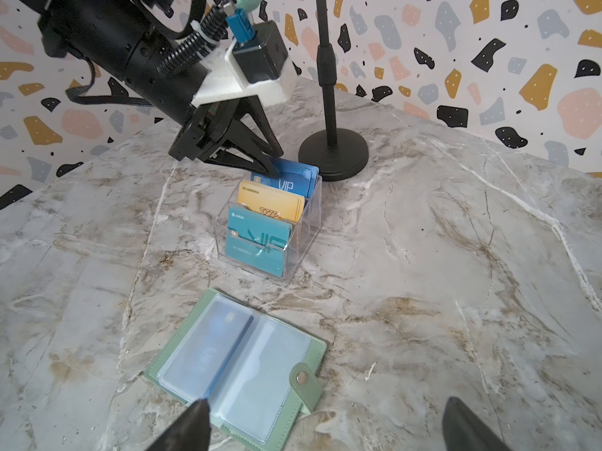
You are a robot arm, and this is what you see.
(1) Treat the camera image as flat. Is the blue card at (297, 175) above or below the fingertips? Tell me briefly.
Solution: In the camera image, the blue card at (297, 175) is above the fingertips.
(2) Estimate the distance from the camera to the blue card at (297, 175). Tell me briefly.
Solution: Somewhere near 35 centimetres.
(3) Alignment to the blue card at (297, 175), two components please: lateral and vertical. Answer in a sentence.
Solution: It needs 3 centimetres left and 1 centimetre up.
